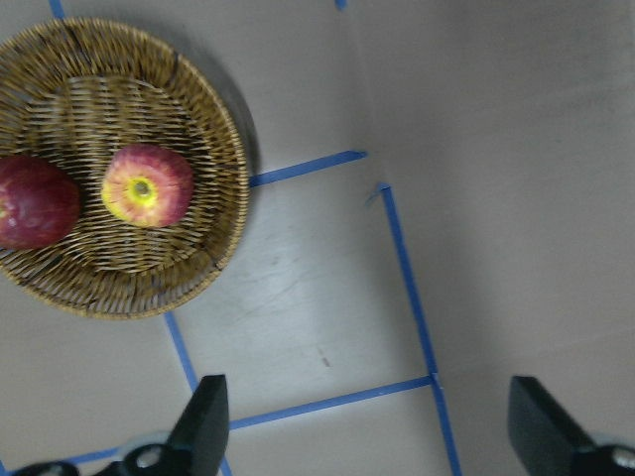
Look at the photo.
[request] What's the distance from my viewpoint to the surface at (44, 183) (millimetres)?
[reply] 375 millimetres
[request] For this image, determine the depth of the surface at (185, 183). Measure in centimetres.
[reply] 37.2 centimetres
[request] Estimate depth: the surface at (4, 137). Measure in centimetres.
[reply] 40.1 centimetres
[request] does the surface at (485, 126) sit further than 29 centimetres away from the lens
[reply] yes
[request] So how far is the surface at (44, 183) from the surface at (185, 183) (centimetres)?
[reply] 11.5 centimetres
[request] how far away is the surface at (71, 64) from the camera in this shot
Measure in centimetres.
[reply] 38.7 centimetres
